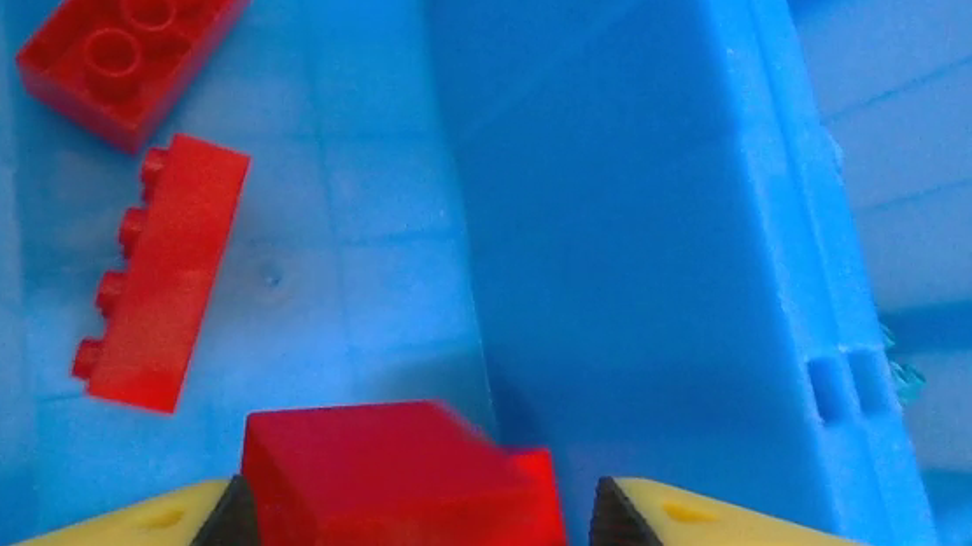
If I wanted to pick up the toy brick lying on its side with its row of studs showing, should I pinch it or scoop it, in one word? Pinch
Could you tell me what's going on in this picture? A gripper with yellow and black fingers is over a blue plastic container that has red toy bricks in it.
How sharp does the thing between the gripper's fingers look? Somewhat blurry, especially along its right edge
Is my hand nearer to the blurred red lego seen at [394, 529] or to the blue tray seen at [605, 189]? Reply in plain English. Between the blurred red lego seen at [394, 529] and the blue tray seen at [605, 189], the end effector is closest to the blurred red lego.
